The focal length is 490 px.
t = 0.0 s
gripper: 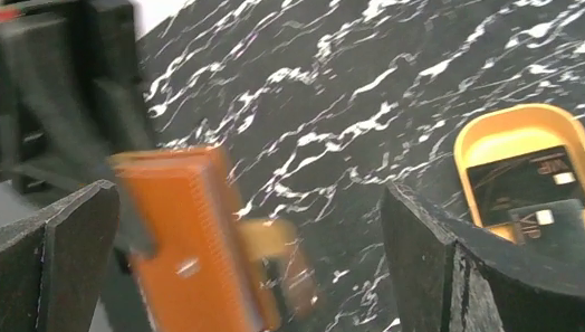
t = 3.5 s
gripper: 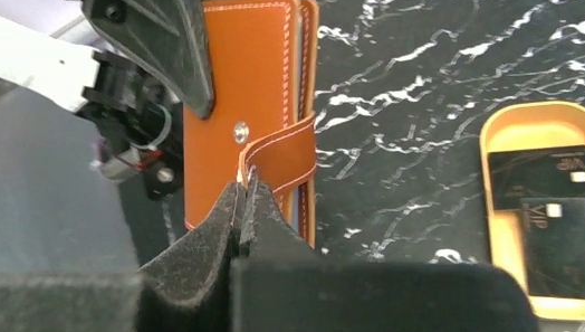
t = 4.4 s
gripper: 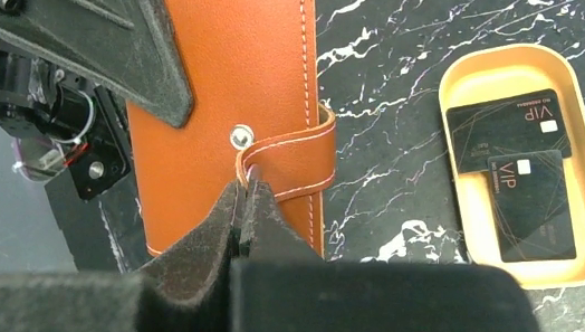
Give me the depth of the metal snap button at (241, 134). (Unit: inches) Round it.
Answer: 6 in.
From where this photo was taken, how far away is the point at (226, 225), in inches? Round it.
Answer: 4 in.
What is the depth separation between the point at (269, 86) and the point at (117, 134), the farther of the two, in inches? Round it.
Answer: 16 in.
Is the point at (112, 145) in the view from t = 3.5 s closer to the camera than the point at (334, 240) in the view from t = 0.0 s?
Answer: No.
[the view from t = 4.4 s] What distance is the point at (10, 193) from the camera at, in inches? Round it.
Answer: 23 in.
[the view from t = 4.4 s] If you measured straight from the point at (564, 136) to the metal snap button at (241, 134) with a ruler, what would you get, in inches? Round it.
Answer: 13 in.
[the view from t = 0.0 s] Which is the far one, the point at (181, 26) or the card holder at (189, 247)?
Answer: The point at (181, 26).
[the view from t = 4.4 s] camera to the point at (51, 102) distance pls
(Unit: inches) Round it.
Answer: 19 in.
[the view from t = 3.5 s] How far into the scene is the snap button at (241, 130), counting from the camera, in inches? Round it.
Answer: 8 in.
